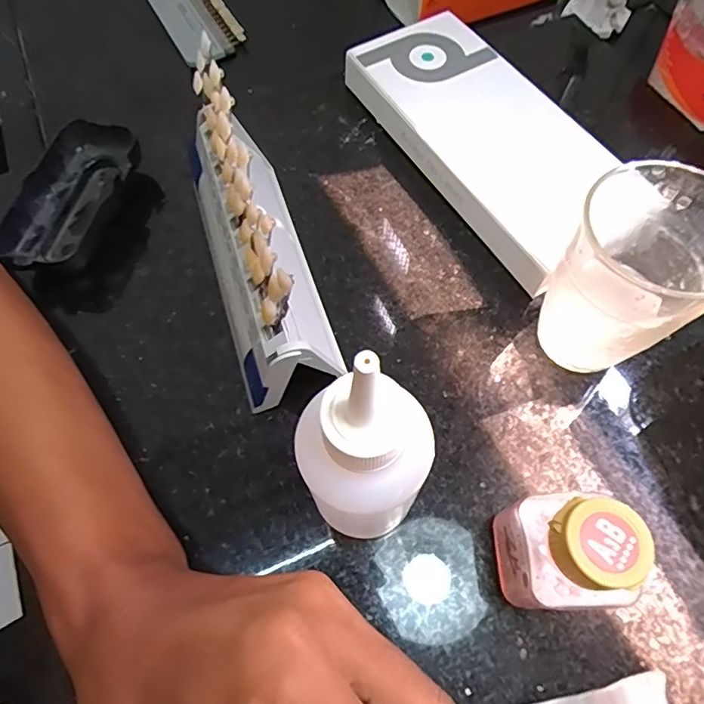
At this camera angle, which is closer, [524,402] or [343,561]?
[343,561]

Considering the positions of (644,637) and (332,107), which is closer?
(644,637)

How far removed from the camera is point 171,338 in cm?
27.9

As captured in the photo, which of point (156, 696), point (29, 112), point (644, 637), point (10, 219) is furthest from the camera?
point (29, 112)

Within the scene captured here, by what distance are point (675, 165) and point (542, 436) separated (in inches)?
5.29

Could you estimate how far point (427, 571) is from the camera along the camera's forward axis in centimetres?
66.0

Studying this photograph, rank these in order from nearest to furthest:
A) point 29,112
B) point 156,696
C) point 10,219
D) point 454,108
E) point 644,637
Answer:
1. point 156,696
2. point 644,637
3. point 10,219
4. point 454,108
5. point 29,112

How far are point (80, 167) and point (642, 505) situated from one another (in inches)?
15.03

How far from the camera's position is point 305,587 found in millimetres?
162

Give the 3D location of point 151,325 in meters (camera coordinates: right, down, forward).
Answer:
(-0.114, -0.015, 0.285)

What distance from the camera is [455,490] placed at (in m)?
0.244

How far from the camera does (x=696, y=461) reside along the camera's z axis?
24.8cm

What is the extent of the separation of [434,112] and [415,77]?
3.1 cm

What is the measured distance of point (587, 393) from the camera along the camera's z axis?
0.264 meters

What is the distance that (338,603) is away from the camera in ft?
0.527

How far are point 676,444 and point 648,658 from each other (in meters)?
0.100

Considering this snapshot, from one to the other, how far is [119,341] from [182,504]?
0.100 meters

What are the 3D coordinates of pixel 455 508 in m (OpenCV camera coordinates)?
(0.050, 0.075, 0.240)

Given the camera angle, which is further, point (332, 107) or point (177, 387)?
point (332, 107)

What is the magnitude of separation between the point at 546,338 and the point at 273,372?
146 millimetres

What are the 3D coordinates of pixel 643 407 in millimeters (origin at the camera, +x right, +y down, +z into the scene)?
(152, 29, 261)

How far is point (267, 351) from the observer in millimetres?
223

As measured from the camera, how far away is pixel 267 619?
0.474 ft
